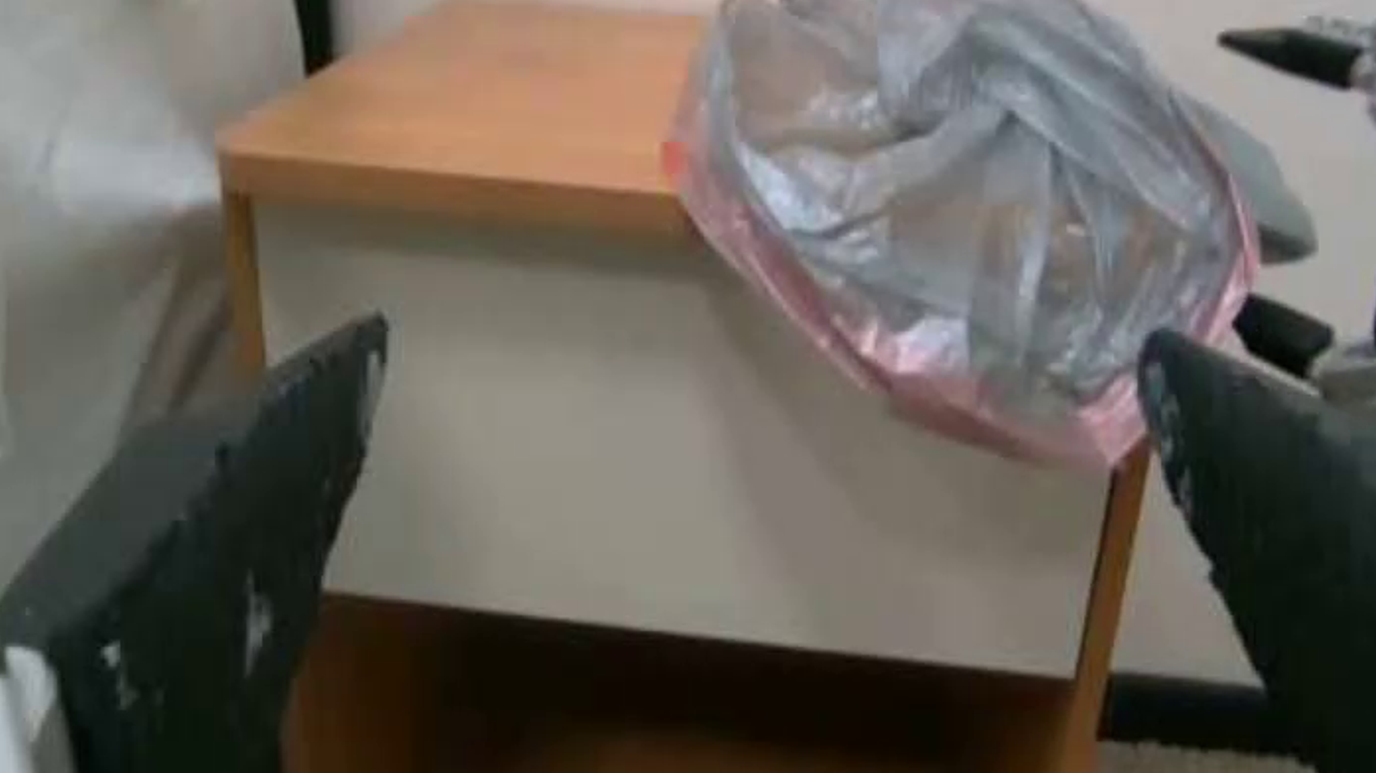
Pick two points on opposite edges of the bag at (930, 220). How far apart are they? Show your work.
Real span ≈ 16.6 cm
Edge pixels: (826, 353), (1095, 13)
Apparent span = √((1095 - 826)² + (353 - 13)²) = 434 px
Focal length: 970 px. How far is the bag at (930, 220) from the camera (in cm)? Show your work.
Distance from the camera = focal length · real span / apparent span = 970 · 16.6 / 434 = 37.1 cm
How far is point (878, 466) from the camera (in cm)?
40.3
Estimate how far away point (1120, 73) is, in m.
0.366
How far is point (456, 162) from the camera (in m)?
0.370
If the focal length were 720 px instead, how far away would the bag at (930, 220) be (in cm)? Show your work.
Distance from the camera = focal length · real span / apparent span = 720 · 16.6 / 434 = 27.5 cm
